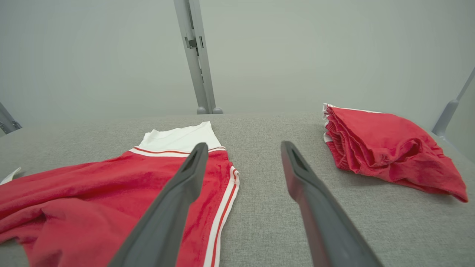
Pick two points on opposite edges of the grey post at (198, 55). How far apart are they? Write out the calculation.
Real size ≈ 7.9 cm
Opposite edges: (186, 59), (207, 54)
Apparent size = √((207 − 186)² + (59 − 54)²) = 22 px
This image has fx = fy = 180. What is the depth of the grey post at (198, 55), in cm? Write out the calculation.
Depth = focal length × real size ÷ apparent size = 180 × 7.9 ÷ 22 = 64.6 cm
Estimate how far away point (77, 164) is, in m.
0.293
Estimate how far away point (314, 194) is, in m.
0.074
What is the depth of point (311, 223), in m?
0.068
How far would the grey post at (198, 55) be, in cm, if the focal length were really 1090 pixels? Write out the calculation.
Depth = focal length × real size ÷ apparent size = 1090 × 7.9 ÷ 22 = 391.4 cm
